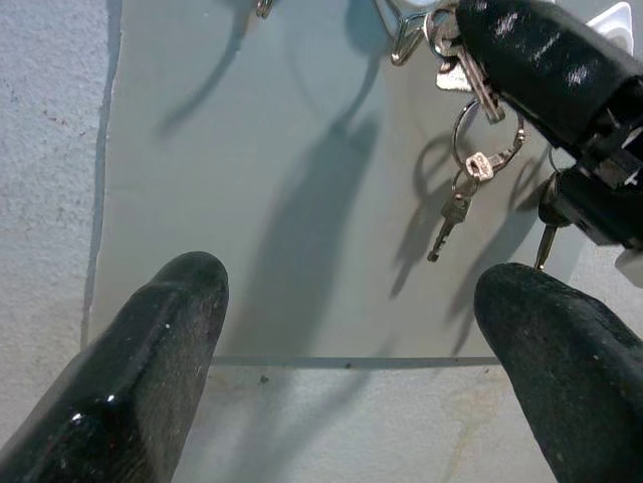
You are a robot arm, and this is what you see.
Q: how far is it pixel (294, 193) to pixel (18, 377)
1) 25.9 cm
2) 42.3 cm
3) 69.0 cm
4) 15.9 cm
A: 4
Q: depth of pixel (294, 193)
1) 37.0 cm
2) 20.3 cm
3) 67.4 cm
A: 2
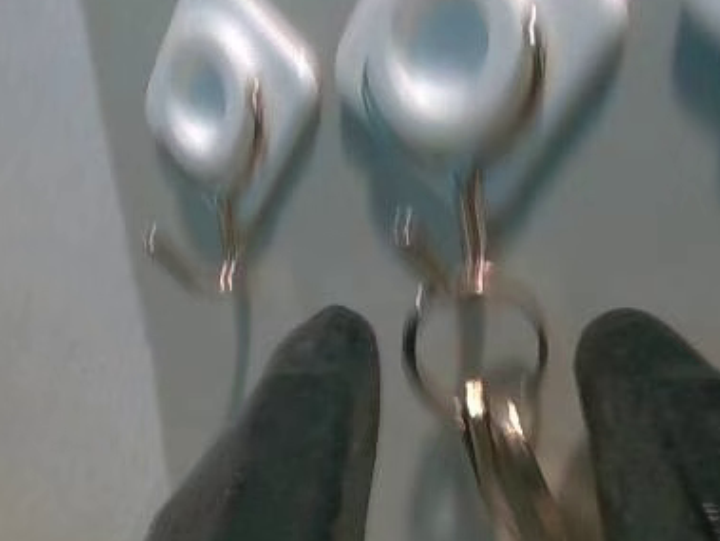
Q: how far is it the keys at pixel (475, 363) to pixel (75, 21)
1) 8.1 cm
2) 15.0 cm
A: 2
Q: depth of the keys at pixel (475, 363)
1) 14.0 cm
2) 22.6 cm
3) 36.7 cm
A: 1
